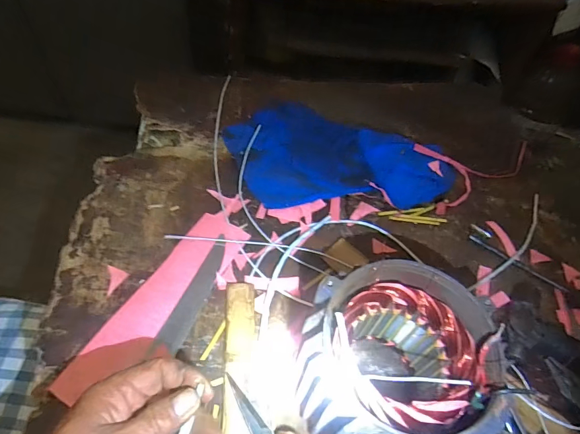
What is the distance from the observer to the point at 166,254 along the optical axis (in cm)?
49.8

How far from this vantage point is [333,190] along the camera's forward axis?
0.580 metres

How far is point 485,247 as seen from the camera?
1.793 feet

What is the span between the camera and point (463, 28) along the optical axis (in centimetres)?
136.6

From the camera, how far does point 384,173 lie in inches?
22.49

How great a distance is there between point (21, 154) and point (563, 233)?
154.5cm

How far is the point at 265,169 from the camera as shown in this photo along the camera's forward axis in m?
0.591

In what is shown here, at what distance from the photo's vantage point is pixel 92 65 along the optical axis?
141.1cm

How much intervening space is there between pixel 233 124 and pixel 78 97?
42.87 inches

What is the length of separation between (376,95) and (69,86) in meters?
1.221

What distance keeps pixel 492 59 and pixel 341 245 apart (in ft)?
4.150

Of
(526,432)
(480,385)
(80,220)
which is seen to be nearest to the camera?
(480,385)

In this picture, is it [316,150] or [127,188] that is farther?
[316,150]

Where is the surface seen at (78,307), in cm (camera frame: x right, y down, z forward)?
(-24.4, 10.4, 44.1)

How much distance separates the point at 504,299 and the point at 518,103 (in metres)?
1.267

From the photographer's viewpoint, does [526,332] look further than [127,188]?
No

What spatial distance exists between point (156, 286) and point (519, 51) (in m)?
1.463

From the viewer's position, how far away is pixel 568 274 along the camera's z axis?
20.90 inches

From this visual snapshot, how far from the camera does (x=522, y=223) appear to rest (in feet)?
1.932

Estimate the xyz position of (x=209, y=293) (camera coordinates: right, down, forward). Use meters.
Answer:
(-0.098, 0.094, 0.468)

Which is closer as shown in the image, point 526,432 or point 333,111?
point 526,432

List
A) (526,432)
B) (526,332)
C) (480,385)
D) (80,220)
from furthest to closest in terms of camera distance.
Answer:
(80,220) → (526,332) → (526,432) → (480,385)

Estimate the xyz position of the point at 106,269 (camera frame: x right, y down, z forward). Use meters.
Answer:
(-0.227, 0.065, 0.474)
